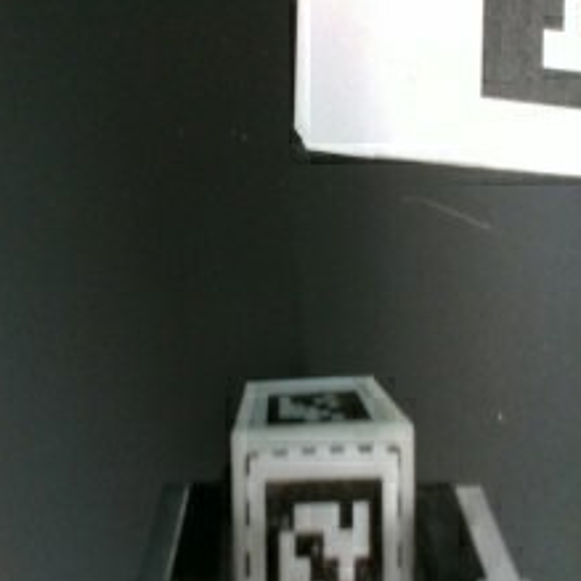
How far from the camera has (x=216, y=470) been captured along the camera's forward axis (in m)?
0.117

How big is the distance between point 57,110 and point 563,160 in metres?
0.142

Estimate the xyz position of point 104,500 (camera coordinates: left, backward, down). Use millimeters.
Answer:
(51, -115, 32)

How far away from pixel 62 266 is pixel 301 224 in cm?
6.5

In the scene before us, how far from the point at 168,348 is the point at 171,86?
0.133 ft

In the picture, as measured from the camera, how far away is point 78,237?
114 mm

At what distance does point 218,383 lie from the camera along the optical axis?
0.117 metres

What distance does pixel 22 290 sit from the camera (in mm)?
113

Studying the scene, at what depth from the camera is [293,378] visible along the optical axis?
0.118 metres

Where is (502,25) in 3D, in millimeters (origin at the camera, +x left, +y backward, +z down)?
(-61, -119, -43)

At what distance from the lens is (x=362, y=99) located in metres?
0.117

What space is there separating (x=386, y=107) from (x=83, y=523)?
10.6 centimetres

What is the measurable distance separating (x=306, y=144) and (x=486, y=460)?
0.073 m

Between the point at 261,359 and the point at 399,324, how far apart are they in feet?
0.130

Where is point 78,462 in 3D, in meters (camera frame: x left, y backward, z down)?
(0.058, -0.115, 0.026)

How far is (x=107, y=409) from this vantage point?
115 mm

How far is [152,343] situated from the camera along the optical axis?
0.115 meters

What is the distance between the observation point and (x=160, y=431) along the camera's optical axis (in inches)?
4.57
